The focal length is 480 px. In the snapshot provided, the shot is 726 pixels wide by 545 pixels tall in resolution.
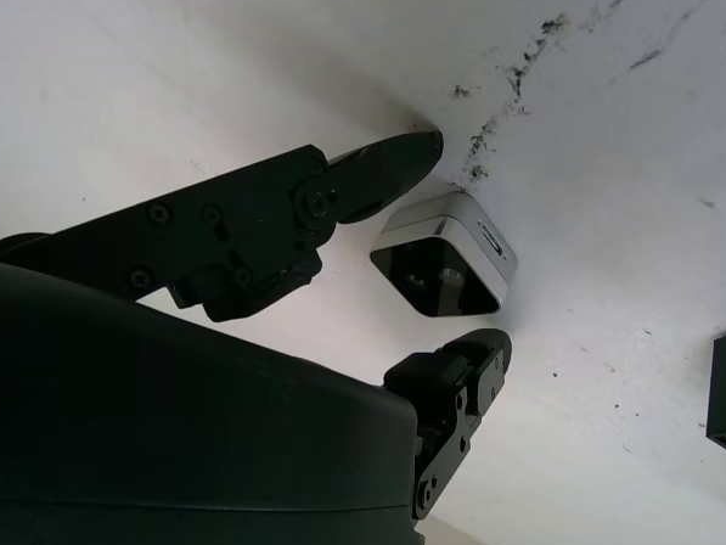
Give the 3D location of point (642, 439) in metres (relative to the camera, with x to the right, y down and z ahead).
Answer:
(0.146, 0.088, 0.242)

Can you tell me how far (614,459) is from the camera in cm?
27.5

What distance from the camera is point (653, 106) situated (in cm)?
11.8

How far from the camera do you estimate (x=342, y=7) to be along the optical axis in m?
0.141

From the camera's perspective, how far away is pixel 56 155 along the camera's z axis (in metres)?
0.325

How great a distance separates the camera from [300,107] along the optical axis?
180 millimetres

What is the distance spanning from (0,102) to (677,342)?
394 millimetres

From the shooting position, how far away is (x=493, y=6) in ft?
0.391

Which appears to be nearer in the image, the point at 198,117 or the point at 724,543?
the point at 198,117

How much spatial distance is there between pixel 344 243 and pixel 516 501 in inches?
13.31

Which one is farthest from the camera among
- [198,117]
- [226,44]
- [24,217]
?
[24,217]

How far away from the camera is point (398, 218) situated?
191 mm

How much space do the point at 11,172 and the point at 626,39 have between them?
448mm

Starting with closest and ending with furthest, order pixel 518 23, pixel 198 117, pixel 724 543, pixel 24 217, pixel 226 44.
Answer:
pixel 518 23 → pixel 226 44 → pixel 198 117 → pixel 724 543 → pixel 24 217

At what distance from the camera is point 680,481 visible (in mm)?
255

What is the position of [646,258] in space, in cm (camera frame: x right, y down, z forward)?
(9.4, -0.5, 15.4)

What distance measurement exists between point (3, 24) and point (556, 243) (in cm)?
27.7

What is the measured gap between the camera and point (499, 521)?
0.526m

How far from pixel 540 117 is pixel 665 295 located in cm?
7.9

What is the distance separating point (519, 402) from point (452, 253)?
152 millimetres

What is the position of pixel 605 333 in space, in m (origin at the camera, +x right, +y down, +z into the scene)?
(0.100, 0.025, 0.193)

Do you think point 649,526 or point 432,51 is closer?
point 432,51

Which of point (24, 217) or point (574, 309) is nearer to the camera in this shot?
point (574, 309)
